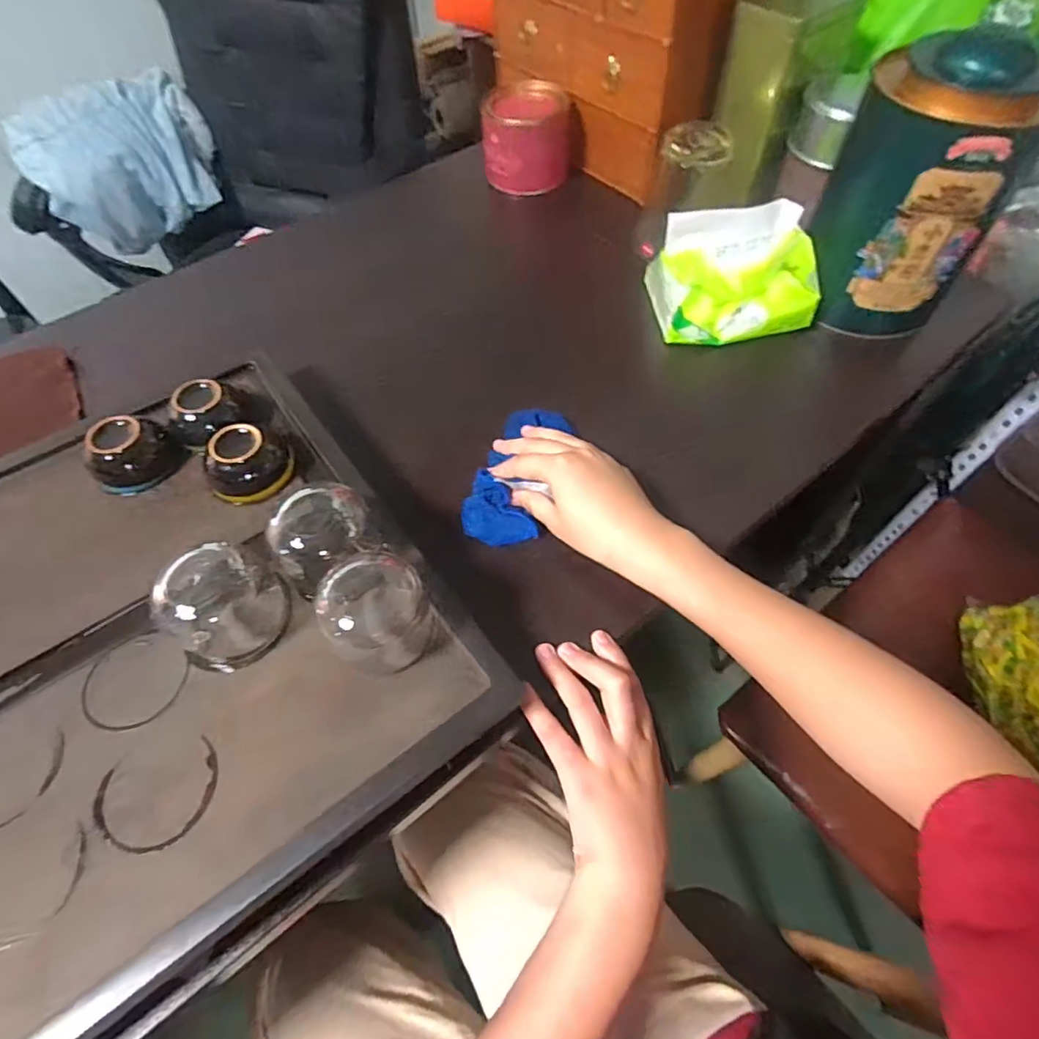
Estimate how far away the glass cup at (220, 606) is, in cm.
32.0
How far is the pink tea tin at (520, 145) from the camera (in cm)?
65.0
